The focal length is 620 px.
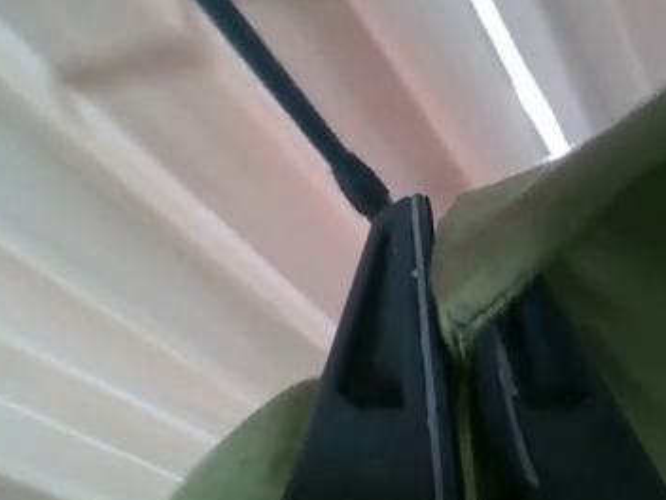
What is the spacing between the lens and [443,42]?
603mm

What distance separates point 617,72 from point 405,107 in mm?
233

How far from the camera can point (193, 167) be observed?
675 millimetres

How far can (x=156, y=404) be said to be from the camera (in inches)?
41.44

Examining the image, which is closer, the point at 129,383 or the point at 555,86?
the point at 555,86

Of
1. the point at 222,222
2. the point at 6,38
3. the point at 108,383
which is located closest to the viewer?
the point at 6,38

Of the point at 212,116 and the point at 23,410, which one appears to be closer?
the point at 212,116

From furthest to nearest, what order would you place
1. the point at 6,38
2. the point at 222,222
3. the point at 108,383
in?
1. the point at 108,383
2. the point at 222,222
3. the point at 6,38

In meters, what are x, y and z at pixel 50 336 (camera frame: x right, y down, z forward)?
(-0.397, 0.121, 0.913)

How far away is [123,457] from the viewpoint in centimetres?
119.6

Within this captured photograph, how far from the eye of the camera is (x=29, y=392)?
102.4 cm

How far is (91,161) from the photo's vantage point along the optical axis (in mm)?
684

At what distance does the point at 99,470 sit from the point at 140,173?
0.795 m

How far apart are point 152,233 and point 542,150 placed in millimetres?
470

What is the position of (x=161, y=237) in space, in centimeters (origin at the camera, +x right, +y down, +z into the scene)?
(-20.5, -1.6, 76.9)

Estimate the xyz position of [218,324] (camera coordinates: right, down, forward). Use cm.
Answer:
(-16.1, 10.5, 89.6)

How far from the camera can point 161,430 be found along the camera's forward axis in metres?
1.123

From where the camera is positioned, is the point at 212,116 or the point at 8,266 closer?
the point at 212,116

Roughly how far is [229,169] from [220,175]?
0.012m

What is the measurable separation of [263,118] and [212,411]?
592 mm

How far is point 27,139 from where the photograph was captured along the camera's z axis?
665 mm

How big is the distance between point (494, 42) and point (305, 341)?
1.731ft

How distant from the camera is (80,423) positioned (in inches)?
43.14
